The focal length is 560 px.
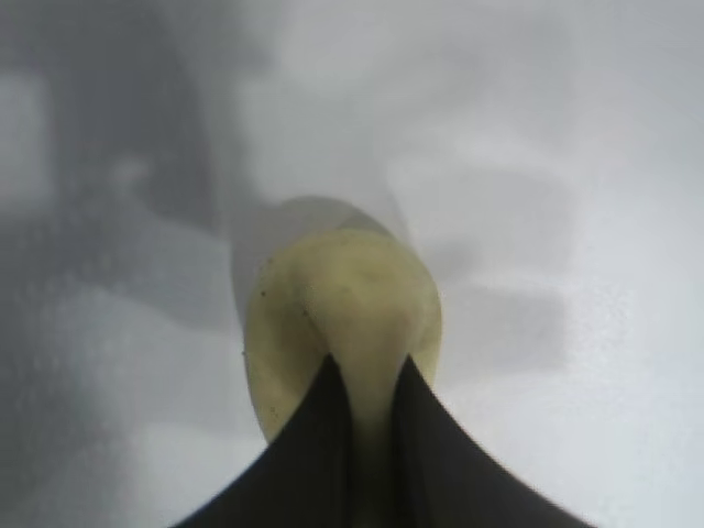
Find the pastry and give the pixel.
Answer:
[342, 298]

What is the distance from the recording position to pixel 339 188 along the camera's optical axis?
5.42 inches

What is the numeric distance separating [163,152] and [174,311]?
4.2cm

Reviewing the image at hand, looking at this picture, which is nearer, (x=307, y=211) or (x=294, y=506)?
(x=294, y=506)

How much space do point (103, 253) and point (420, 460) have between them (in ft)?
0.357

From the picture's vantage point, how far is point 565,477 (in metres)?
0.151

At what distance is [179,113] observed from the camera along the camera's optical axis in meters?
0.137

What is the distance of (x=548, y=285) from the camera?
139mm

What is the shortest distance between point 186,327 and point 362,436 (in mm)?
74

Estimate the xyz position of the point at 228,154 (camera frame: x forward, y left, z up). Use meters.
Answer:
(0.138, 0.033, 0.025)

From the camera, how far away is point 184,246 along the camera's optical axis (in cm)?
14.5

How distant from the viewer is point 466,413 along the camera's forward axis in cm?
14.8

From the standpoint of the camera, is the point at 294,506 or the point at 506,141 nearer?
the point at 294,506

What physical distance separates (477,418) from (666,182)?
0.248ft

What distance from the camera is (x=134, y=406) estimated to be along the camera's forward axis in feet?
0.509

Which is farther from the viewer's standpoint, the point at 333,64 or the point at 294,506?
the point at 333,64

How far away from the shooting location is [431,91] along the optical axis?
13.1 centimetres

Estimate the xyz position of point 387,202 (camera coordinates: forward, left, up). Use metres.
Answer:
(0.138, -0.007, 0.012)
